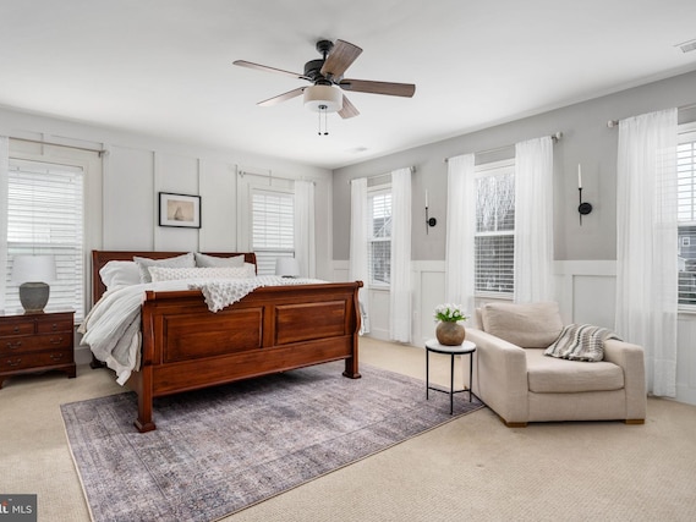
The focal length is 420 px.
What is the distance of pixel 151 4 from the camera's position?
2.48 meters

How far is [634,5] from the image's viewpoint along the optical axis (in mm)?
2546

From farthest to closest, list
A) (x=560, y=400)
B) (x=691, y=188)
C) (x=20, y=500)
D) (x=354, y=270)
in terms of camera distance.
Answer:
(x=354, y=270) > (x=691, y=188) > (x=560, y=400) > (x=20, y=500)

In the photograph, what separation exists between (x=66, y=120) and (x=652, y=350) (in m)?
6.14

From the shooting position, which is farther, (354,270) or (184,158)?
(354,270)

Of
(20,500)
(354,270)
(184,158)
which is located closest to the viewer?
(20,500)

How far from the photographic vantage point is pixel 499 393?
118 inches

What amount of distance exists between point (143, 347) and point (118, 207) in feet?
8.87

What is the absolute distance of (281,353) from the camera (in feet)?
12.0

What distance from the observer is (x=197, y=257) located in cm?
524

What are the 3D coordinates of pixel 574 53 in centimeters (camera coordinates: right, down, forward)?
(168, -155, 314)

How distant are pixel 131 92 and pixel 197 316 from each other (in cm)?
221

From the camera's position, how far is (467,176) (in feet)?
16.2

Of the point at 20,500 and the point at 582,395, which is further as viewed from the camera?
the point at 582,395

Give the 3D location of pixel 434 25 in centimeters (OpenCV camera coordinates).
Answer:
(57, -154, 275)

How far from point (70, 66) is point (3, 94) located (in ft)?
3.77

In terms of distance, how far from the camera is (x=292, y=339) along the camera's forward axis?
12.3 feet

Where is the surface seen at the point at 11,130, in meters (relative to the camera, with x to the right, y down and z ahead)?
(-3.42, -1.33, 4.23)

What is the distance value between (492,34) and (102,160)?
4291mm

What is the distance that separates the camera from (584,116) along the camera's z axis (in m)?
4.04

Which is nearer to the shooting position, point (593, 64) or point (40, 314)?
point (593, 64)

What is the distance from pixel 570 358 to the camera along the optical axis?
10.3 feet

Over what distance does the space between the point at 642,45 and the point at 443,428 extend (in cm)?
307
